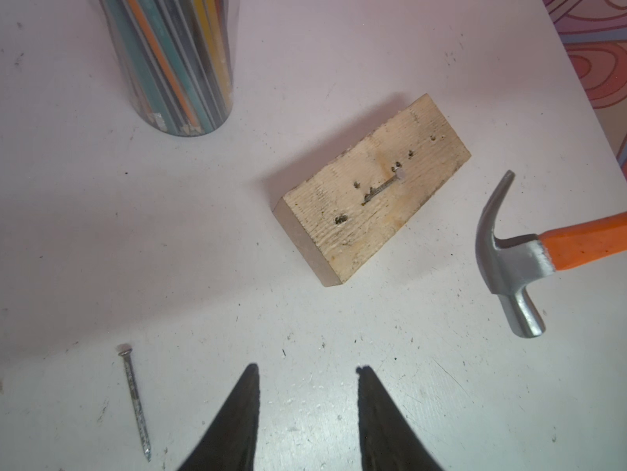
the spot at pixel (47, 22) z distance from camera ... 8 in
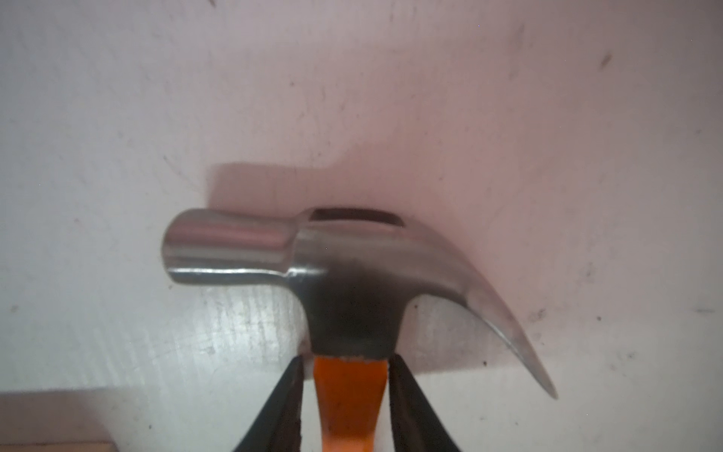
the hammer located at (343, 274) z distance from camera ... 3 in
